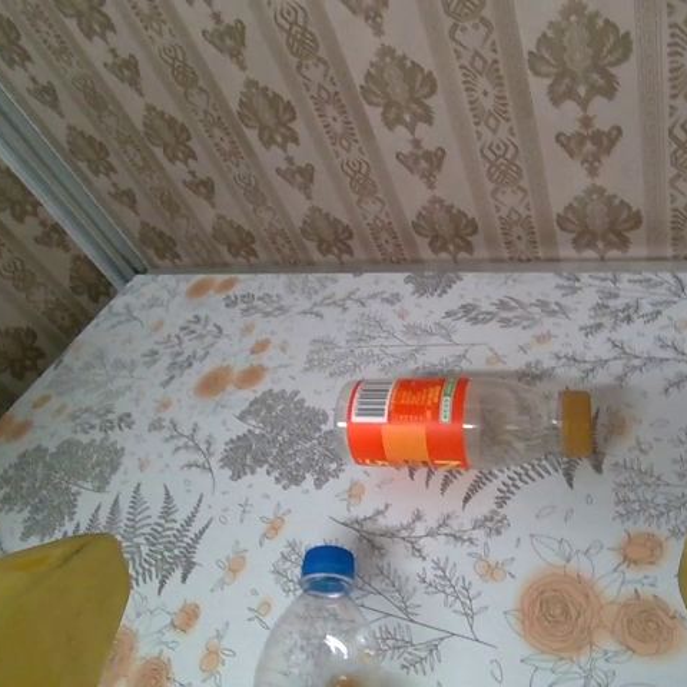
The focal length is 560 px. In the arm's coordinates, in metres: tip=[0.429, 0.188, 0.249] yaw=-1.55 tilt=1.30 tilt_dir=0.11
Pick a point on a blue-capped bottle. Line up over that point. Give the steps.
Blue-capped bottle: pixel (321, 644)
Going straight down, the gripper lands: below the image
Error right in the image: about -0.117 m
Error up in the image: about 0.070 m
Image right, in the arm's axes = (cos(yaw), sin(yaw)) = (cos(-1.55), sin(-1.55)) = (0.021, -1.000)
Image up, in the arm's axes = (-sin(yaw), cos(yaw)) = (1.000, 0.021)
Move = error right * image right + error up * image up = -0.117 * (0.021, -1.000) + 0.070 * (1.000, 0.021) = (0.068, 0.118) m
Target = tip + move = (0.429, 0.188) + (0.068, 0.118) = (0.497, 0.306) m
Length of the move = sqrt(0.068^2 + 0.118^2) = 0.136 m
Already lined up (within 0.02 m)? 0.136 >= 0.02, so no
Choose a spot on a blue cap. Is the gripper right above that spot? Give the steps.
Blue cap: pixel (324, 558)
Going straight down, the gripper lands: below the image
Error right in the image: about -0.107 m
Error up in the image: about 0.106 m
Image right, in the arm's axes = (cos(yaw), sin(yaw)) = (cos(-1.55), sin(-1.55)) = (0.021, -1.000)
Image up, in the arm's axes = (-sin(yaw), cos(yaw)) = (1.000, 0.021)
Move = error right * image right + error up * image up = -0.107 * (0.021, -1.000) + 0.106 * (1.000, 0.021) = (0.104, 0.109) m
Target = tip + move = (0.429, 0.188) + (0.104, 0.109) = (0.533, 0.297) m
Length of the move = sqrt(0.104^2 + 0.109^2) = 0.151 m
Lined up (within 0.02 m)? 0.151 >= 0.02, so no
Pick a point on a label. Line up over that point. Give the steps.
Label: pixel (402, 421)
Going straight down, the gripper lands: below the image
Error right in the image: about -0.054 m
Error up in the image: about 0.180 m
Image right, in the arm's axes = (cos(yaw), sin(yaw)) = (cos(-1.55), sin(-1.55)) = (0.021, -1.000)
Image up, in the arm's axes = (-sin(yaw), cos(yaw)) = (1.000, 0.021)
Move = error right * image right + error up * image up = -0.054 * (0.021, -1.000) + 0.180 * (1.000, 0.021) = (0.179, 0.058) m
Target = tip + move = (0.429, 0.188) + (0.179, 0.058) = (0.608, 0.246) m
Length of the move = sqrt(0.179^2 + 0.058^2) = 0.188 m
Already lined up (within 0.02 m)? 0.188 >= 0.02, so no
